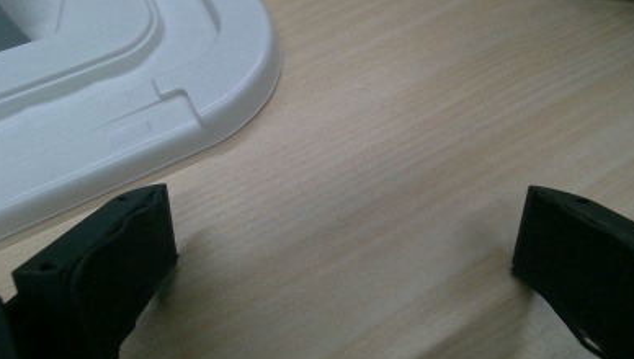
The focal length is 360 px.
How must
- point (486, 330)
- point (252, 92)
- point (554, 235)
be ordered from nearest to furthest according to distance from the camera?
1. point (554, 235)
2. point (486, 330)
3. point (252, 92)

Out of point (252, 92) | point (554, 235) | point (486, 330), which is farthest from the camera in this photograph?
point (252, 92)

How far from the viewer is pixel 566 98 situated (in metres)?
0.131

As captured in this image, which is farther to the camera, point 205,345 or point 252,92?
point 252,92

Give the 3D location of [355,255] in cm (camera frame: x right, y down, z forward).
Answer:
(1.1, 2.3, 10.6)

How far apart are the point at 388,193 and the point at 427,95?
1.68 inches

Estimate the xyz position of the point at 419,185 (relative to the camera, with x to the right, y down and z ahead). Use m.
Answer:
(0.033, 0.002, 0.116)

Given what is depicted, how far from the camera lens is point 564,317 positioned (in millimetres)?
76

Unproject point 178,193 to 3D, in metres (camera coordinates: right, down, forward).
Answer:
(-0.044, 0.004, 0.113)

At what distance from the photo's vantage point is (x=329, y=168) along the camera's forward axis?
0.386 feet

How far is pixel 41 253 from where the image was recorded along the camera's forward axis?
0.059m

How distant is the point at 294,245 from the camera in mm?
107

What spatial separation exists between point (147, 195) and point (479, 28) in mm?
139

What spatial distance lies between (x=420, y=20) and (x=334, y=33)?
0.037 metres

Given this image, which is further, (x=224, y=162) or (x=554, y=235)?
(x=224, y=162)

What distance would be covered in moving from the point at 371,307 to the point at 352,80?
8.0 centimetres

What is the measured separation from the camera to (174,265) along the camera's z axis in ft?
0.324

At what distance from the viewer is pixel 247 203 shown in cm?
11.2

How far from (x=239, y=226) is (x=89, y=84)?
73 millimetres

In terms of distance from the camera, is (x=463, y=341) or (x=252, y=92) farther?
(x=252, y=92)

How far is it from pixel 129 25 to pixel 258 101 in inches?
2.20

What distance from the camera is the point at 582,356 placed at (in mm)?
91

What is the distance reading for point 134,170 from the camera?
0.111m
